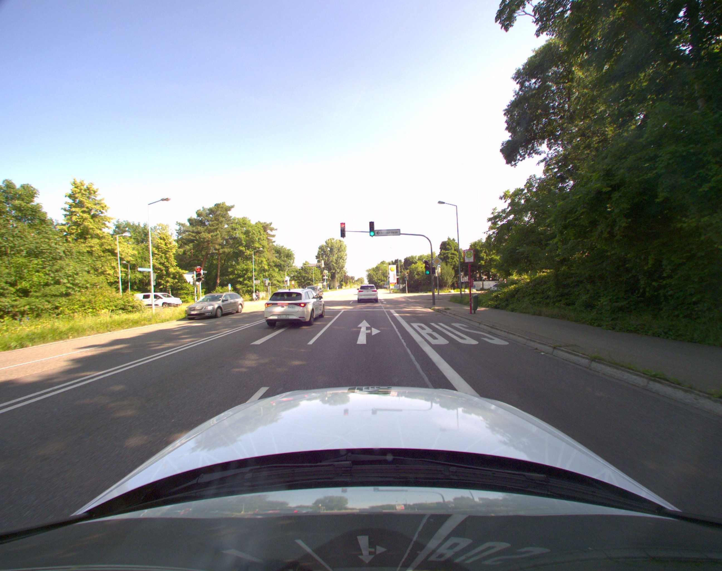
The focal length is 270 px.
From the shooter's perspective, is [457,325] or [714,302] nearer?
[714,302]

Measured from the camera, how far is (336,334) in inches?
332

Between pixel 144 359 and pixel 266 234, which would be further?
pixel 266 234

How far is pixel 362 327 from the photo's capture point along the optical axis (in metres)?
9.85

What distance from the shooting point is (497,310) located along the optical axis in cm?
1428

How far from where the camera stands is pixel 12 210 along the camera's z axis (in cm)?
2214

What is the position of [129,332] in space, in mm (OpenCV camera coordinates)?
(-9645, 1961, 11008)

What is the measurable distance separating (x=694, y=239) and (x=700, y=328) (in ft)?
6.52

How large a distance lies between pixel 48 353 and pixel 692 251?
17.0 m

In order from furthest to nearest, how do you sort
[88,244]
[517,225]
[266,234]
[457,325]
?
[266,234], [88,244], [517,225], [457,325]

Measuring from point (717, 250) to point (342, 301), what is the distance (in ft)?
73.3

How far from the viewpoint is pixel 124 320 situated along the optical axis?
41.2 feet

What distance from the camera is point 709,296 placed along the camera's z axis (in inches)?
250

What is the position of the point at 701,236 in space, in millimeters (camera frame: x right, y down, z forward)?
(7250, -1003, 5841)

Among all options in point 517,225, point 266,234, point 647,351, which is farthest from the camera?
point 266,234

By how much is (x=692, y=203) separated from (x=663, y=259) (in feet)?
5.15

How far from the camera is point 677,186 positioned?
587 centimetres

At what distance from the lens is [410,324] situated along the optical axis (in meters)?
10.5

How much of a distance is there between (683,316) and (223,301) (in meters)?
19.8

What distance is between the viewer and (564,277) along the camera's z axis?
44.6 feet

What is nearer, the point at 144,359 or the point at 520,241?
the point at 144,359

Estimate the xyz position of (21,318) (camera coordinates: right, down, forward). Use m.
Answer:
(-16.45, 1.61, 12.90)

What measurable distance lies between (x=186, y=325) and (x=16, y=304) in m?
8.47
